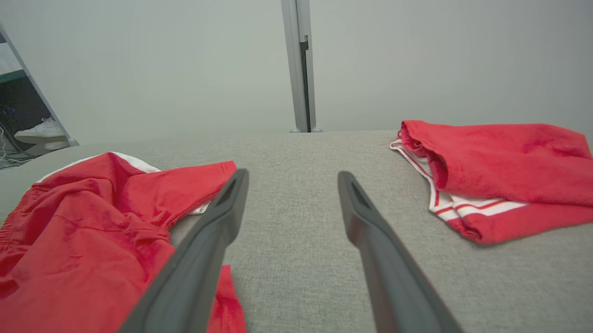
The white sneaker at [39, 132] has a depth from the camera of 1.50 m.
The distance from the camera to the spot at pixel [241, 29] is 0.60 m.
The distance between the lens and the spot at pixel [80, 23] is 0.67 m.
